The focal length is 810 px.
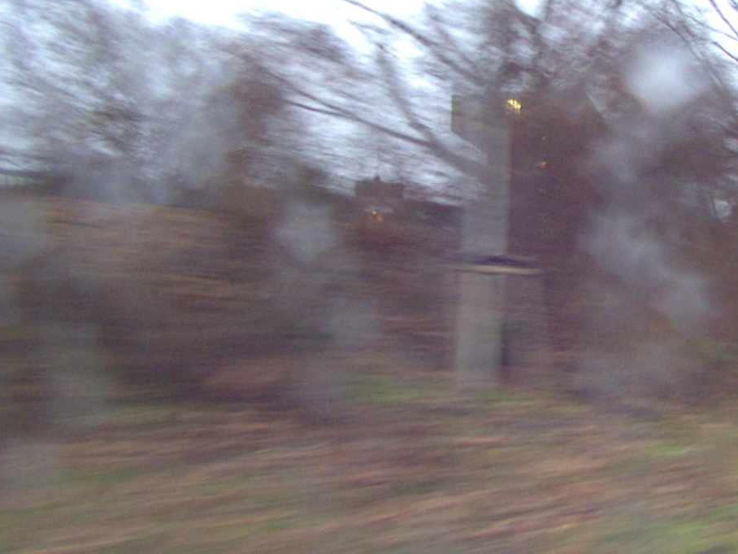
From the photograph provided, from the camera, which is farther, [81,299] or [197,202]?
[197,202]

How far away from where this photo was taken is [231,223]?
7938 millimetres

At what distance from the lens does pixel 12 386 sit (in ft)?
15.8

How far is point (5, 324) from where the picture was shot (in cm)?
566

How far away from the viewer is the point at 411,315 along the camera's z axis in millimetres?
7805

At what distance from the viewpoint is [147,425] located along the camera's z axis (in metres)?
5.05

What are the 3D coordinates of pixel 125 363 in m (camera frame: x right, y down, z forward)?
(-1.49, 0.52, 5.32)

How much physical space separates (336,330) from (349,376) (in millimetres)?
736

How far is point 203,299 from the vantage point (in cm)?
673

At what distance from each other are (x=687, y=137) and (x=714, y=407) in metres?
3.12

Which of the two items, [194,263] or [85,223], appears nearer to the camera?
[194,263]

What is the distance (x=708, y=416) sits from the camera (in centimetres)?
710

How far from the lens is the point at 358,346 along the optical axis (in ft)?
21.8

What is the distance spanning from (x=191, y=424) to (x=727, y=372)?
5.64m

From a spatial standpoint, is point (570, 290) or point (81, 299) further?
point (570, 290)

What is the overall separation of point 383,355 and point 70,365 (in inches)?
98.8

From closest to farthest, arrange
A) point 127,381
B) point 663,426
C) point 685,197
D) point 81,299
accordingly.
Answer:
point 127,381 < point 81,299 < point 663,426 < point 685,197

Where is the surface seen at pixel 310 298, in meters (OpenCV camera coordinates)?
(-0.47, 0.17, 6.90)

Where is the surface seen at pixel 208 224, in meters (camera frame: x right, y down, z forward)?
(-1.48, -0.47, 7.98)

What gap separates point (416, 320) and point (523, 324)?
103 cm

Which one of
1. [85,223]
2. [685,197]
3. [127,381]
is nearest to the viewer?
[127,381]

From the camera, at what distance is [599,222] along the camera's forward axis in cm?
874

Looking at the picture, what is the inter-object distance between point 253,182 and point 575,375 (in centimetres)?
351
